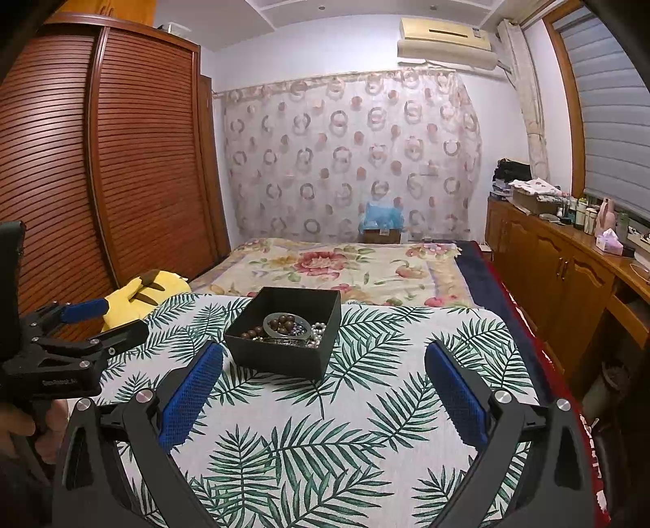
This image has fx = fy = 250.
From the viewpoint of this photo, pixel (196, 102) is 41.5 in away.
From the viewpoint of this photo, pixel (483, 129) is 61.0 in away.
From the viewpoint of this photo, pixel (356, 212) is 84.5 in away.
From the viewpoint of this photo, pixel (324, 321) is 15.2 in away.
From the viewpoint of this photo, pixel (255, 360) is 11.7 in away.
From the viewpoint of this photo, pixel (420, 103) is 63.1 in away.
